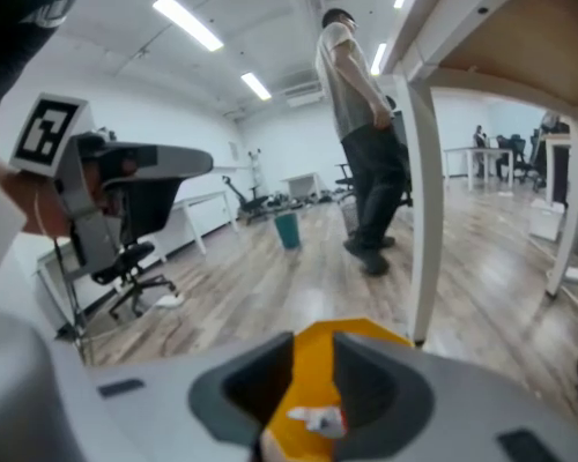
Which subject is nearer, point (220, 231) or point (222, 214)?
point (220, 231)

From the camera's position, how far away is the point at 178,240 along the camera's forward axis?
285.1 centimetres

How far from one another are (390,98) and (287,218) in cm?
137.3

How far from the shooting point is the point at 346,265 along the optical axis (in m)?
1.005

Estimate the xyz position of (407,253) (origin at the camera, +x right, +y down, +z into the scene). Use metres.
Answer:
(0.719, 0.128, 0.903)

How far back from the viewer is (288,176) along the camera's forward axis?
17.212 feet

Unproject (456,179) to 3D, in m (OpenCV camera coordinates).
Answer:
(4.642, -1.600, 3.546)

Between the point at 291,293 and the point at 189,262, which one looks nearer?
the point at 291,293

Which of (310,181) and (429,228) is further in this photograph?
(310,181)

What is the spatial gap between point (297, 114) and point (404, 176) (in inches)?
200.25

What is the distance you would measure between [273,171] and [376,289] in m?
5.193

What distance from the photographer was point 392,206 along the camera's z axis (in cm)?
74.6

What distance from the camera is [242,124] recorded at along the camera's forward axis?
17.027 ft

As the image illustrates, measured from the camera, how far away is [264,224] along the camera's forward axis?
123.10 inches

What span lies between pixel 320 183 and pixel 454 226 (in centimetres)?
424.6

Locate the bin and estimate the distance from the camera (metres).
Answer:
[364, 329], 0.252 metres

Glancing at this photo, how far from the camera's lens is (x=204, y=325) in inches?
31.07

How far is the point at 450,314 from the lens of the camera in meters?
0.413

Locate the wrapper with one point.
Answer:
(318, 420)
